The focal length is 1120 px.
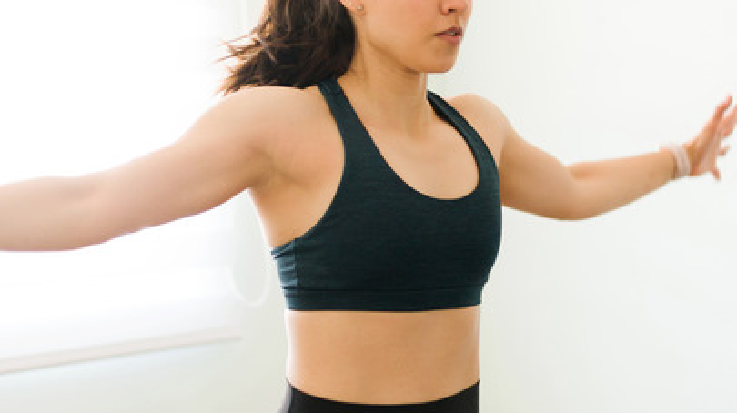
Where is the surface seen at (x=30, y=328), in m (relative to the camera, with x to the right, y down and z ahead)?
(-0.80, 0.29, 2.63)

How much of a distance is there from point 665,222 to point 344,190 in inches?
50.6

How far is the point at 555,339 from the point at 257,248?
2.67 feet

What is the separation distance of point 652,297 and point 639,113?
1.34ft

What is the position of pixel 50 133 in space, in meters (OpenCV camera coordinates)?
(-0.75, -0.17, 2.65)

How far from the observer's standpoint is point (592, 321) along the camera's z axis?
268cm

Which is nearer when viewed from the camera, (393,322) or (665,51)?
(393,322)

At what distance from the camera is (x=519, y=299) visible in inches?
117

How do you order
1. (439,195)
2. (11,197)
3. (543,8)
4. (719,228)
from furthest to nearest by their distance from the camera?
(543,8) → (719,228) → (439,195) → (11,197)

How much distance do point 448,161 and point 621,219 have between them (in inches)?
47.2

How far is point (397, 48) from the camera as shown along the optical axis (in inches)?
56.1

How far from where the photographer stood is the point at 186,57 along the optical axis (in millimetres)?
2833

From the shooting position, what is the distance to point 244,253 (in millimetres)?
2948

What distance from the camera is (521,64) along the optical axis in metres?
2.92

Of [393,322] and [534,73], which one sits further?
[534,73]

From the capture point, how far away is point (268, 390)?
9.85ft

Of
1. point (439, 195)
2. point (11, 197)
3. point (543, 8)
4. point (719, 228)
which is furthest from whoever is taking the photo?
point (543, 8)

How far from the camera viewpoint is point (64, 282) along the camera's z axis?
267 cm

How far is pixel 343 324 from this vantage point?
53.8 inches

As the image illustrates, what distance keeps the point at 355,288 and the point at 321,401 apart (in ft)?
0.50

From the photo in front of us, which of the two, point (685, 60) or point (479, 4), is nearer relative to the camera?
point (685, 60)

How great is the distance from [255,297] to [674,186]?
1150mm

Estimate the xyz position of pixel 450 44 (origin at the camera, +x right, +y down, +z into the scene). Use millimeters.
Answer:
(103, -204, 1428)
